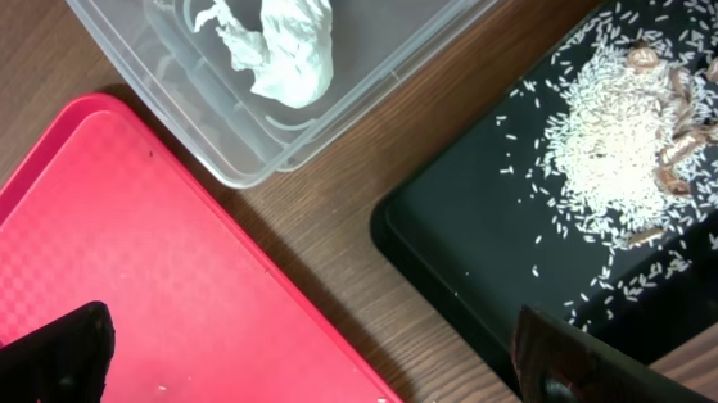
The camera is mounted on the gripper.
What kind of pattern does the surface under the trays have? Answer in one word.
Woodgrain

Q: lateral offset of the crumpled tissue @ <278, 30> from the end effector's fingertips. (Unit: millimeters) Answer in JSON. Count right as positive.
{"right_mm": -25}

How much more must the gripper move forward for its fingers to be level with the black tray @ <484, 236>? (Unit: millimeters) Answer in JSON.
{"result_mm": 188}

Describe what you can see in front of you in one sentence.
A pinkish-red tray, a clear container with a crumpled white item in it, and a black tray scattered with white rice-like grains and some brownish pieces sit on a brown wooden-looking surface, with dark gripper fingers at the lower edge.

How far ahead of the fingertips is the crumpled tissue @ <278, 30>, measured along the gripper's pointing direction? (Unit: millimeters) Answer in JSON.
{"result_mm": 228}

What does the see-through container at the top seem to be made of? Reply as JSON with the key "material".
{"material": "plastic"}

